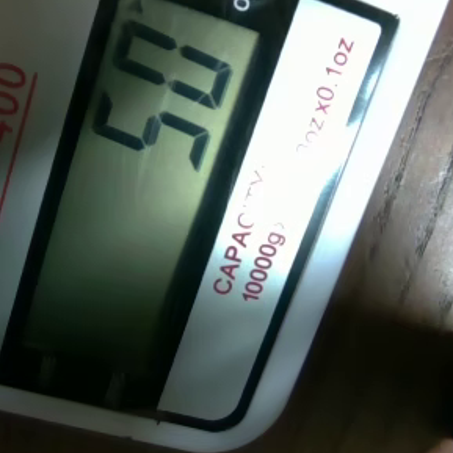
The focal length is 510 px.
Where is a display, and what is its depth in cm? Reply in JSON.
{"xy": [176, 57], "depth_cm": 7.0}
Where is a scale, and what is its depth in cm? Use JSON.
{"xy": [58, 115], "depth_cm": 7.0}
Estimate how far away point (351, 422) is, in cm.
9.7
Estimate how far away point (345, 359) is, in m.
0.10
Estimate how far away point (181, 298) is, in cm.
7.8
